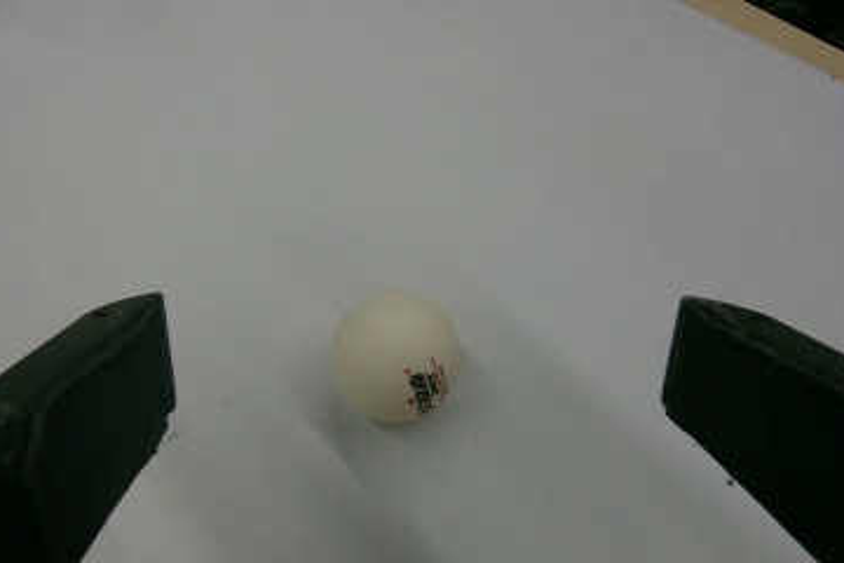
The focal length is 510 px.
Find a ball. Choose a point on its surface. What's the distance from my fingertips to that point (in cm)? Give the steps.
Where the fingertips would meet: at (414, 310), depth ≈ 11.2 cm
Ball: at (395, 357), depth ≈ 13.9 cm
Forward = object depth − fingertip depth = 13.9 − 11.2 = 2.7 cm
Right of the fingertips ≈ -0.3 cm
Down from the fingertips ≈ 1.4 cm
Straight-line distance = √(forward² + right² + down²) = √(2.7² + (-0.3)² + 1.4²) = 3.1 cm
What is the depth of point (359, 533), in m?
0.148
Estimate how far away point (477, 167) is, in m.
0.228
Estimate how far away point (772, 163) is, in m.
0.247
